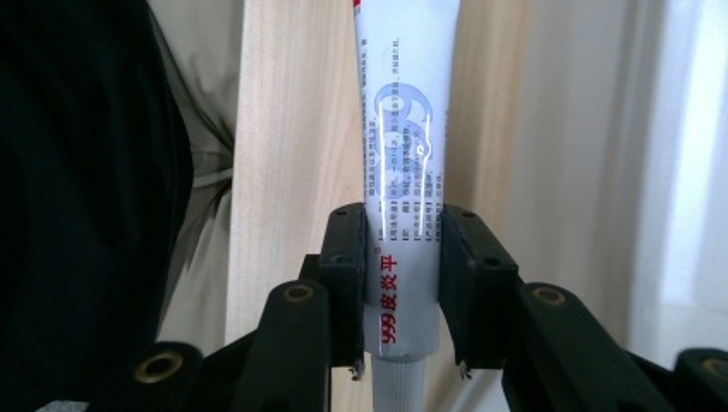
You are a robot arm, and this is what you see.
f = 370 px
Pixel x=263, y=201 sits 220 millimeters from the camera.
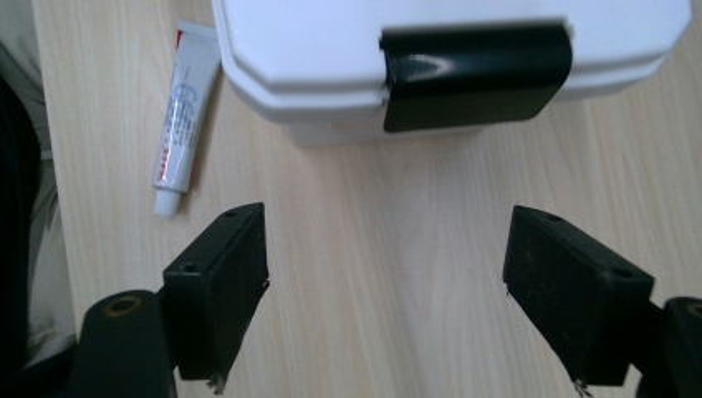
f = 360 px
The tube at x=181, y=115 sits 237 millimeters from the camera.
